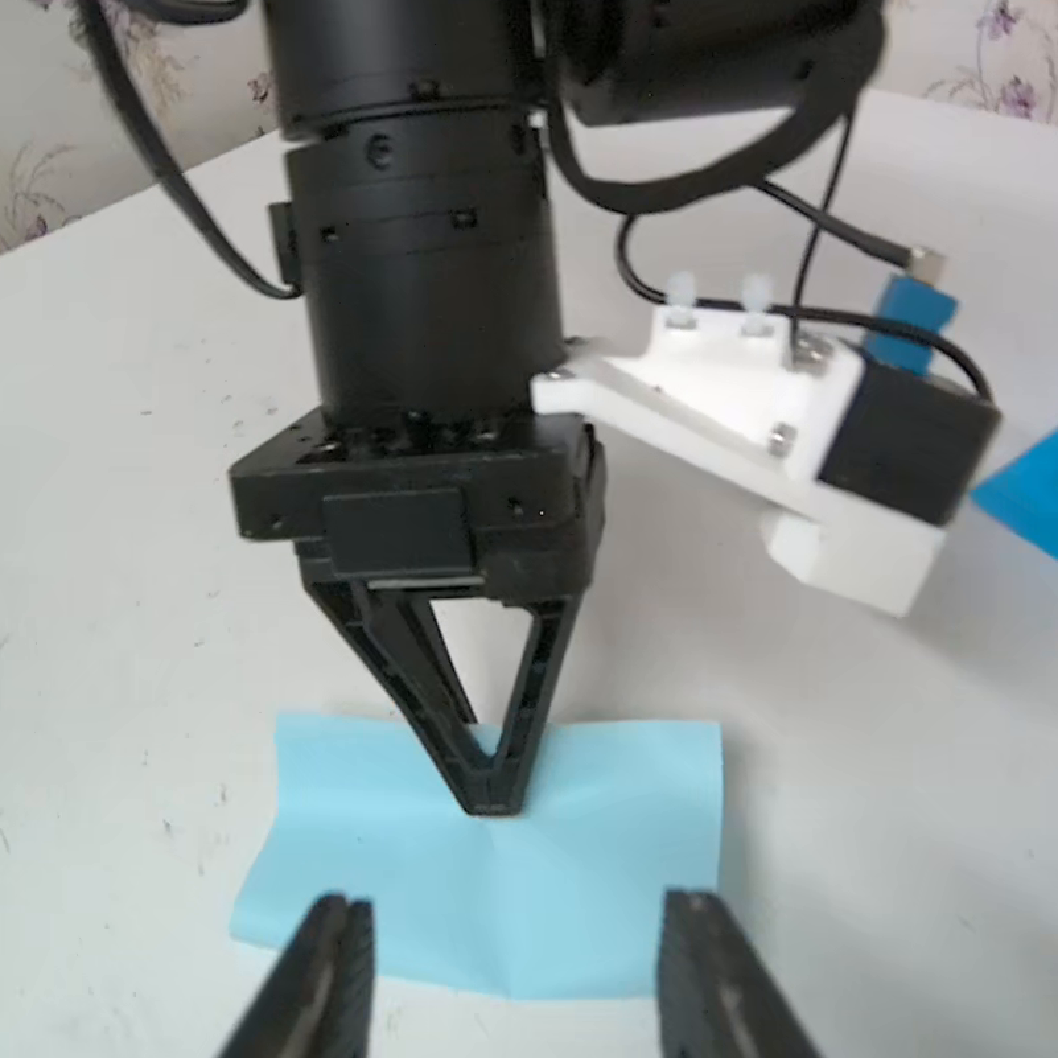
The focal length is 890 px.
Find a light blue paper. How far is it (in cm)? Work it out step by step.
Pixel: (521, 908)
Edges: (259, 854), (717, 862)
Apparent size = sqrt((717 - 259)^2 + (862 - 854)^2) = 458 px
Real size ≈ 12.0 cm
Distance = focal length * real size / apparent size = 890 * 12.0 / 458 = 23.3 cm
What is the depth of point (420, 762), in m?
0.248
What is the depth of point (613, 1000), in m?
0.200
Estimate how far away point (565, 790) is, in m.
0.238
